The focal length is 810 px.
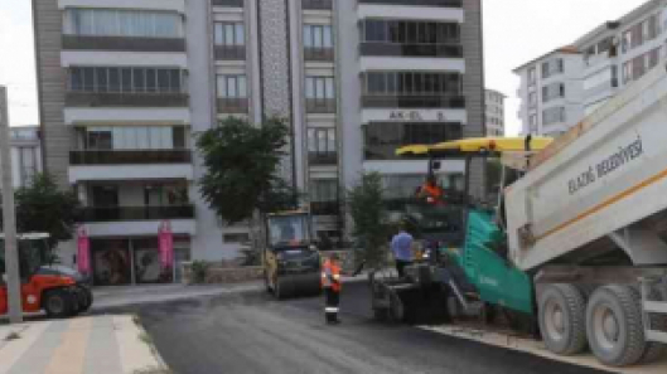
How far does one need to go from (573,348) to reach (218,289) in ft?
81.8

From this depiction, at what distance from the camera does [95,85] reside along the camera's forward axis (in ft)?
154

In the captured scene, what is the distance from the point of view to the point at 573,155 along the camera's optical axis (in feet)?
31.6

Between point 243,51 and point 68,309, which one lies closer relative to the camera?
point 68,309

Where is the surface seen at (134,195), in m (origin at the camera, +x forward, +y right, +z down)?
(48.14, -10.75, 0.66)

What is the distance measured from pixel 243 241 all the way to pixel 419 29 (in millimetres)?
16037

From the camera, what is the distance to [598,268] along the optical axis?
386 inches

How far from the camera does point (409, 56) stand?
48685 mm

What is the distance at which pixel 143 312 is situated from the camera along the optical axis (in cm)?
2321

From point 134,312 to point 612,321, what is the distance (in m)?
16.2

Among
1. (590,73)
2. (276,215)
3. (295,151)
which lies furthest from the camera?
(590,73)

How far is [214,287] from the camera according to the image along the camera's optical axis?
34.7 meters

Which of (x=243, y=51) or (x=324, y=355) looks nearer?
(x=324, y=355)

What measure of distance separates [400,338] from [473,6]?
40.1 meters

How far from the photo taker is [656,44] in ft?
209

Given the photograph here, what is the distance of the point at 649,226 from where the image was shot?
8.78 metres

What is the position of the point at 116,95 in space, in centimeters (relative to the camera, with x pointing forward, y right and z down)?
(4718, -1126, -474)

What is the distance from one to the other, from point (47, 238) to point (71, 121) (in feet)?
77.1

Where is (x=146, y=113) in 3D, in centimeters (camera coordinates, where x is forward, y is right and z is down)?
(4718, -975, -377)

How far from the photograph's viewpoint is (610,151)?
29.3 ft

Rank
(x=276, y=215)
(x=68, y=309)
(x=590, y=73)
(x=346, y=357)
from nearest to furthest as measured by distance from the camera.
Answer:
(x=346, y=357)
(x=68, y=309)
(x=276, y=215)
(x=590, y=73)

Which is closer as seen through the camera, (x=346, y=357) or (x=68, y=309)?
(x=346, y=357)

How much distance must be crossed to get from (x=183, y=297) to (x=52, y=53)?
23823mm
